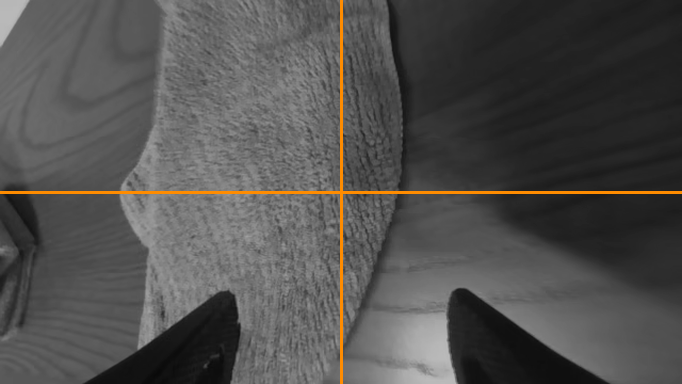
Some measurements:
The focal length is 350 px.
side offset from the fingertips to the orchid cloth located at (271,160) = Left 1.3 inches
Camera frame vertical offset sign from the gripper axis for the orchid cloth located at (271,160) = Up
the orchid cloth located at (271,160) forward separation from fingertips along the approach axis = 3.3 inches
